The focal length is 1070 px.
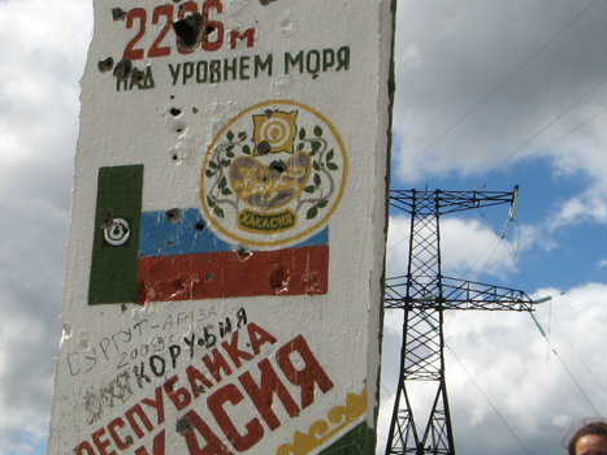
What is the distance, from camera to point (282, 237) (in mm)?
6686

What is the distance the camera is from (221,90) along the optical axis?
7.10 meters

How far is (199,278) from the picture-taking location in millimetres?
6736

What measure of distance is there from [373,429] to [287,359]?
653 millimetres

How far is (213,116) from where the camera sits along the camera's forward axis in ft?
23.1

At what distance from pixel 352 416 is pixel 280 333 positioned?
67 cm

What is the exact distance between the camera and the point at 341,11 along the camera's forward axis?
6991 millimetres

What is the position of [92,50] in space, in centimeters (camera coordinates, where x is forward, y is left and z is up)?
(739, 146, 123)

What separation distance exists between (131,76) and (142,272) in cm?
139

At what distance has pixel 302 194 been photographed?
6736mm

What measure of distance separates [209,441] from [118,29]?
293cm

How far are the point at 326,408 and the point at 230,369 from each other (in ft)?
2.10

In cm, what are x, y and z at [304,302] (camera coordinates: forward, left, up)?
(650, -1, -45)

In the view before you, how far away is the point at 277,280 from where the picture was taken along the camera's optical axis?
6596 mm

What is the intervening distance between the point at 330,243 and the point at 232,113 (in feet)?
3.74

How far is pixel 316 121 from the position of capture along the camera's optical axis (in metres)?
6.85

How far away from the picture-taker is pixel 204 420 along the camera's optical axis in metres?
6.45

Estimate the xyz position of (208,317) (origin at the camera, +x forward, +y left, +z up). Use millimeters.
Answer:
(6625, 590, -561)
